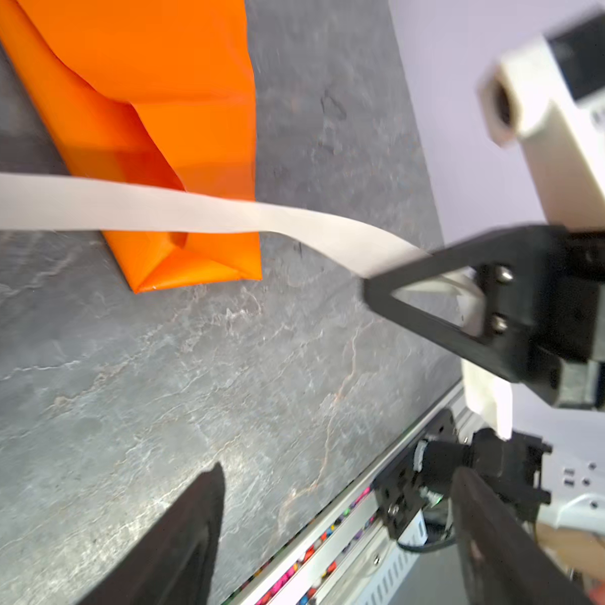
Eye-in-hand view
sideways + vertical offset from gripper axis to the orange paper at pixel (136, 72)
In inches, please.
4.9 left; 4.4 up
How far ahead of the fingertips, along the gripper's axis, is the orange paper? In inches, please. Digits only.
8.1
